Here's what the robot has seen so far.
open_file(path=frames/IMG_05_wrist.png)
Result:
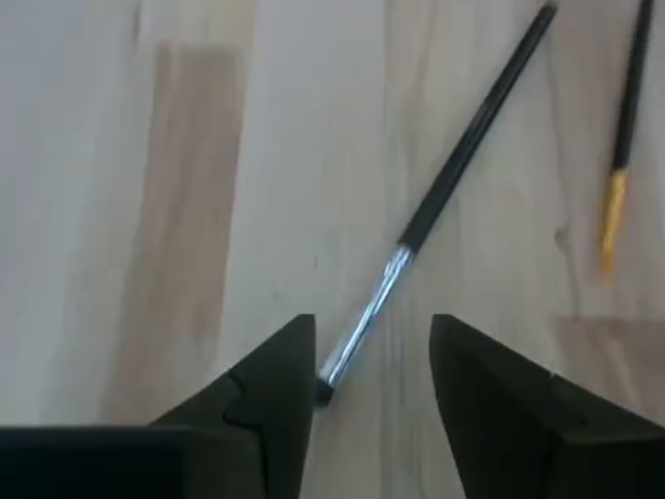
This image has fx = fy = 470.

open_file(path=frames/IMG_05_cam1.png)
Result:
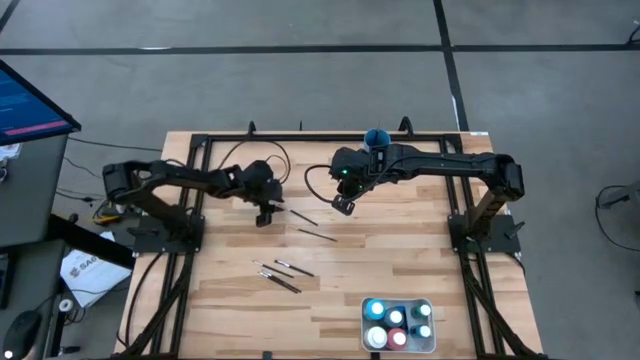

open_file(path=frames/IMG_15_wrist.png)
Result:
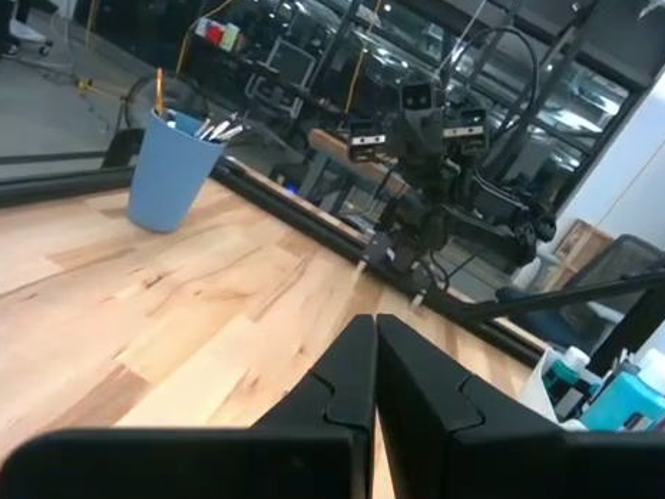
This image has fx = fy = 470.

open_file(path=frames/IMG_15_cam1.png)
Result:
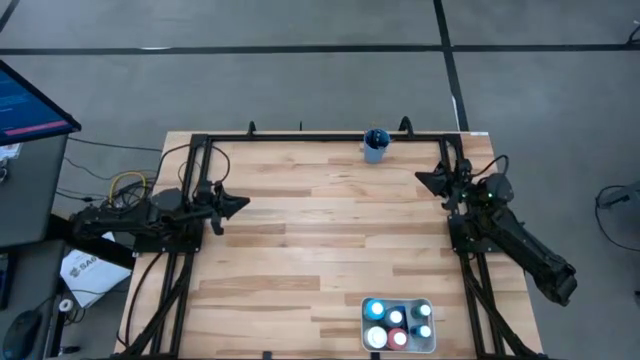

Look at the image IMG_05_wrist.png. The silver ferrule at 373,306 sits 0.129 m from the camera.
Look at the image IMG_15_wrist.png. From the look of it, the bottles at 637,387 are 0.416 m from the camera.
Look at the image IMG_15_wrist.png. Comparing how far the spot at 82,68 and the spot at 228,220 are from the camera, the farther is the spot at 82,68.
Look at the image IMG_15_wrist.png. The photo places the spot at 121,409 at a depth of 0.300 m.
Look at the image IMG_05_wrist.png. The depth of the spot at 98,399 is 0.121 m.
